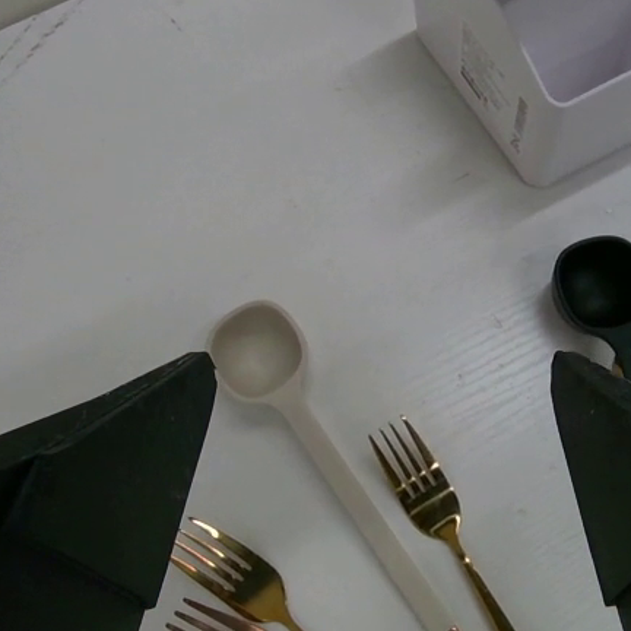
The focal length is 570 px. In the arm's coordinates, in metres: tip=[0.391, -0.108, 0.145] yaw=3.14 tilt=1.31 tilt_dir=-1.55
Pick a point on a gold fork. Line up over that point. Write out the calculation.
Gold fork: pixel (247, 586)
Spot straight below the gripper: (411, 447)
Gap right in the image ≈ -0.074 m
Gap up in the image ≈ -0.058 m
Image right, in the arm's axes = (cos(yaw), sin(yaw)) = (cos(3.14), sin(3.14)) = (-1.000, 0.002)
Image up, in the arm's axes = (-sin(yaw), cos(yaw)) = (-0.002, -1.000)
Move = gap right * image right + gap up * image up = -0.074 * (-1.000, 0.002) + (-0.058) * (-0.002, -1.000) = (0.074, 0.058) m
Target = tip + move = (0.391, -0.108) + (0.074, 0.058) = (0.465, -0.050) m
Length of the move = sqrt(0.074^2 + 0.058^2) = 0.094 m
Lined up to begin with (within 0.02 m)? 0.094 >= 0.02, so no
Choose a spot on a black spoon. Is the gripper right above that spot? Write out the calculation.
Black spoon: pixel (602, 279)
Spot straight below the gripper: (411, 447)
Gap right in the image ≈ 0.095 m
Gap up in the image ≈ 0.077 m
Image right, in the arm's axes = (cos(yaw), sin(yaw)) = (cos(3.14), sin(3.14)) = (-1.000, 0.002)
Image up, in the arm's axes = (-sin(yaw), cos(yaw)) = (-0.002, -1.000)
Move = gap right * image right + gap up * image up = 0.095 * (-1.000, 0.002) + 0.077 * (-0.002, -1.000) = (-0.095, -0.077) m
Target = tip + move = (0.391, -0.108) + (-0.095, -0.077) = (0.296, -0.185) m
Length of the move = sqrt((-0.095)^2 + (-0.077)^2) = 0.122 m
Lined up (within 0.02 m)? 0.122 >= 0.02, so no
